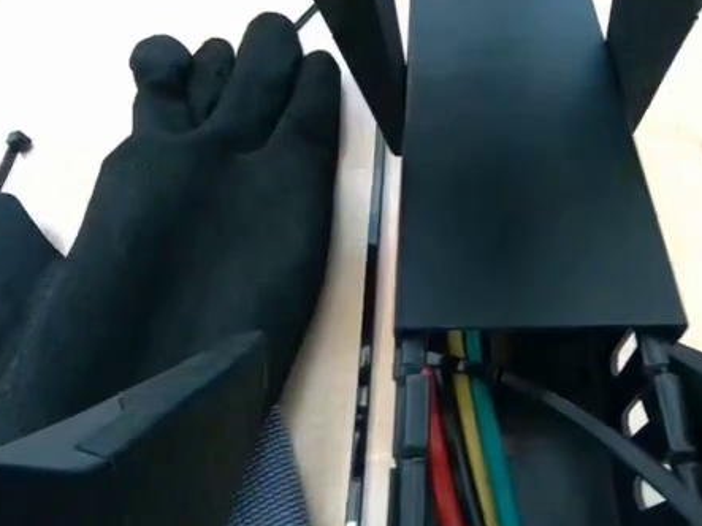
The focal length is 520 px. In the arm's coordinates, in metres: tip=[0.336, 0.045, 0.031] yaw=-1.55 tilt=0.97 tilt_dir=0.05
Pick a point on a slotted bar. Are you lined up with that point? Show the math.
Slotted bar: at (671, 407)
Where the gripper would land if lowered vertically: (459, 362)
Gap right in the picture ~ 0.035 m
Gap up in the picture ~ -0.016 m
Picture right, in the arm's axes = (cos(yaw), sin(yaw)) = (cos(-1.55), sin(-1.55)) = (0.021, -1.000)
Picture up, in the arm's axes = (-sin(yaw), cos(yaw)) = (1.000, 0.021)
Move = gap right * picture right + gap up * picture up = 0.035 * (0.021, -1.000) + (-0.016) * (1.000, 0.021) = (-0.015, -0.035) m
Target = tip + move = (0.336, 0.045) + (-0.015, -0.035) = (0.321, 0.010) m
Length of the move = sqrt((-0.015)**2 + (-0.035)**2) = 0.038 m
Lined up (within 0.02 m)? 0.038 >= 0.02, so no
